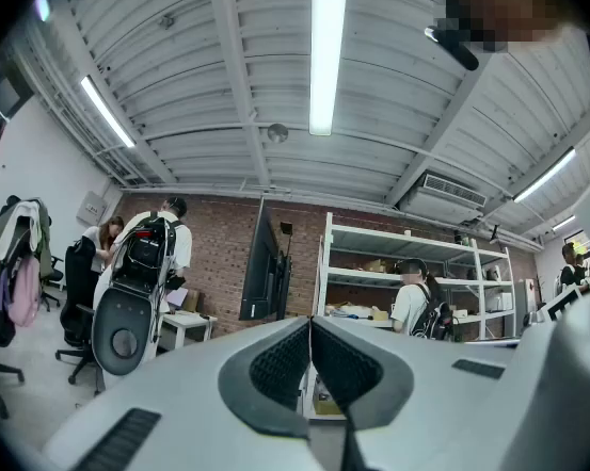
Prompt: In the actual world, point 201,124 is how far from the screen at pixel 264,270 (metres)? Round it.
Response: About 2.0 meters.

Prompt: Which is nearer in depth, the screen at pixel 264,270 or point 201,124?
Response: The screen at pixel 264,270.

Prompt: Tell me the distance between the camera and point 408,149. (in metres) Round it.
Response: About 1.5 meters.

Prompt: Quick one: depth of point 272,122 (metres)? Round it.
Response: About 1.6 meters.

Prompt: What's the distance from my viewpoint to point 423,296 (metres)? Round it.
Response: About 0.8 meters.

Prompt: depth of point 192,180 relative to point 321,210, how much more
(in metres) Round it.
Response: About 0.5 meters.

Prompt: Looking at this photo, what's the depth of point 384,126 (metres)? Round it.
Response: About 1.4 meters.

